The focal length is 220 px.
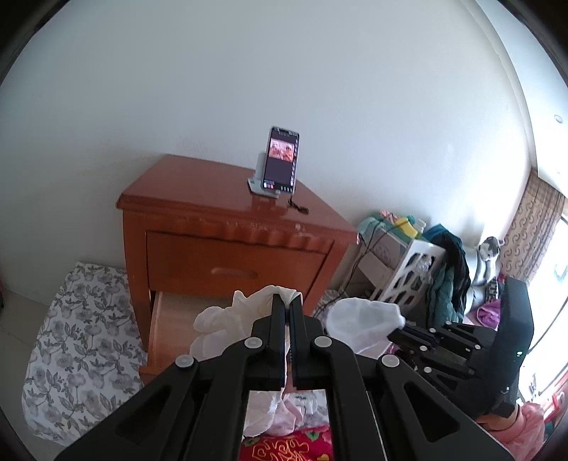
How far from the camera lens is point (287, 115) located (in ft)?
2.057

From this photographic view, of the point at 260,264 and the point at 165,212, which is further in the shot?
the point at 260,264

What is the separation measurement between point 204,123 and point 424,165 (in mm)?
982

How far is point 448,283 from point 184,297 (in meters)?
1.065

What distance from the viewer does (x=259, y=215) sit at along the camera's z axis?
1.243 feet

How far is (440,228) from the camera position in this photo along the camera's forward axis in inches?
40.33

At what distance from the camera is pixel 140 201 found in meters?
0.299

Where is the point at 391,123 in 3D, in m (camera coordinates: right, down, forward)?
(0.441, -0.487, 0.710)

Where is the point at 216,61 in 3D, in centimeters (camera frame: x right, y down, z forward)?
(-21.2, -58.1, 48.8)

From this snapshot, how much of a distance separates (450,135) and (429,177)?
300mm

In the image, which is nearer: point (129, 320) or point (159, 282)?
point (159, 282)

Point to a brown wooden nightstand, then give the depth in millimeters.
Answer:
[227,220], 362 millimeters

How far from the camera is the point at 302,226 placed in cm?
40.1

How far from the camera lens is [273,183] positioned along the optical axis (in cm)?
45.2

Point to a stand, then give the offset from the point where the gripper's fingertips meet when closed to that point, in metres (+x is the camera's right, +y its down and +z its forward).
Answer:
(258, 187), offset (-0.055, -0.159, 0.340)

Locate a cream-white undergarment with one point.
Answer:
(227, 319)

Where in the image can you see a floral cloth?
[81,337]

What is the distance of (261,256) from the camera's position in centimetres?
42.7

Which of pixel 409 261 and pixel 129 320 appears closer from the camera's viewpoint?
pixel 129 320

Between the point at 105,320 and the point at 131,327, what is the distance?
0.100 metres

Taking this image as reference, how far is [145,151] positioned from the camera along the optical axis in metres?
0.568
